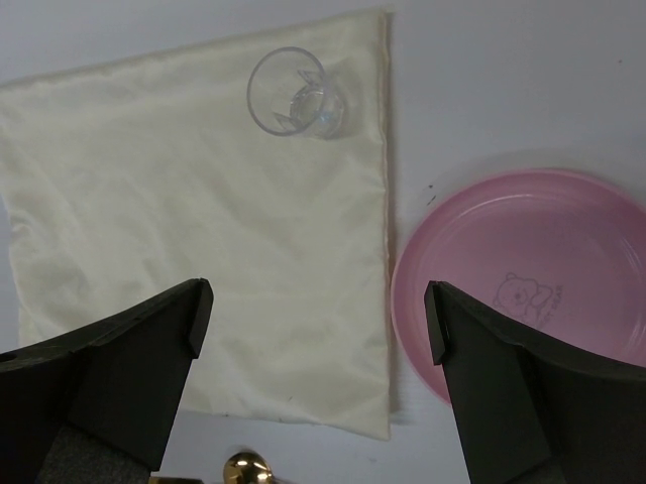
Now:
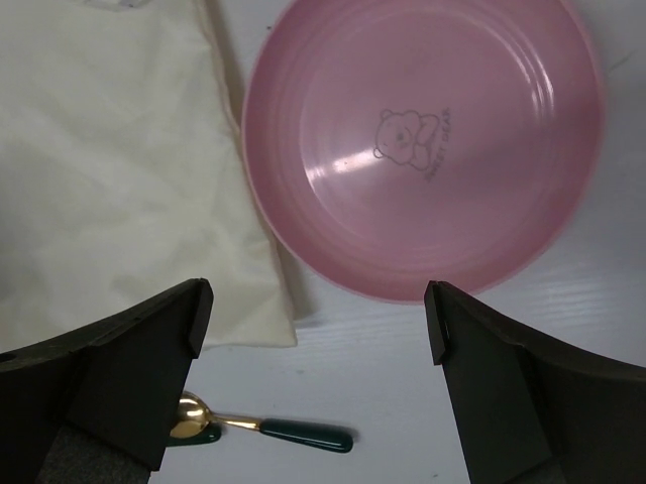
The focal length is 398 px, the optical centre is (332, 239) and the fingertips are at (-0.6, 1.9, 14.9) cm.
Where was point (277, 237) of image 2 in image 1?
[399, 348]
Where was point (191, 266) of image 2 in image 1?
[304, 347]
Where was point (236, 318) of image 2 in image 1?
[342, 405]
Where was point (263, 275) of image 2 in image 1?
[376, 375]
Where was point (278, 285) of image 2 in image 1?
[387, 387]
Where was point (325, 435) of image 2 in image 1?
out of view
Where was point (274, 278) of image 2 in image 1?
[385, 380]
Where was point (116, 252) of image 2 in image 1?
[236, 316]
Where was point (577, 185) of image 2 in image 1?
out of view
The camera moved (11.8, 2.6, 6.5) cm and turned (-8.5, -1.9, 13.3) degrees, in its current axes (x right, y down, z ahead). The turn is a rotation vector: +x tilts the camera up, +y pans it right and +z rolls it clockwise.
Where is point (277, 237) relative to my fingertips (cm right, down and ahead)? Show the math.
In image 1: (399, 348)
Lens distortion: small
Without the rotation = (399, 348) rotated by (8.5, 1.9, -13.3) degrees = (427, 268)
Parallax in x = 427 - 277 = 150 px
Pixels from centre = 427 - 332 = 95 px
Depth = (focal length · move right - pixels from centre · move ahead) / parallax = (398 · 11.8 - 95 · 6.5) / 150 = (4696.4 - 617.5) / 150 = 4078.9 / 150 = 27.2 cm
Right of the camera = (x - centre x) · depth / focal length = (277 - 332) · 27.2 / 398 = -3.8 cm
Down from the camera = (y - centre y) · depth / focal length = (237 - 239) · 27.2 / 398 = -0.1 cm
From the fingertips = (right, down, depth) - fingertips = (-3.8, -0.1, 27.2) - (-0.6, 1.9, 14.9) = (-3.2, -2.0, 12.3) cm
Between the fingers? no
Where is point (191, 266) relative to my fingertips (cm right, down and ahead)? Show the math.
In image 1: (304, 347)
Lens distortion: small
Without the rotation = (304, 347) rotated by (8.5, 1.9, -13.3) degrees = (336, 288)
Parallax in x = 336 - 191 = 145 px
Pixels from centre = 336 - 332 = 4 px
Depth = (focal length · move right - pixels from centre · move ahead) / parallax = (398 · 11.8 - 4 · 6.5) / 145 = (4696.4 - 26) / 145 = 4670.4 / 145 = 32.2 cm
Right of the camera = (x - centre x) · depth / focal length = (191 - 332) · 32.2 / 398 = -11.4 cm
Down from the camera = (y - centre y) · depth / focal length = (266 - 239) · 32.2 / 398 = 2.2 cm
From the fingertips = (right, down, depth) - fingertips = (-11.4, 2.2, 32.2) - (-0.6, 1.9, 14.9) = (-10.8, 0.3, 17.3) cm
Between the fingers? no
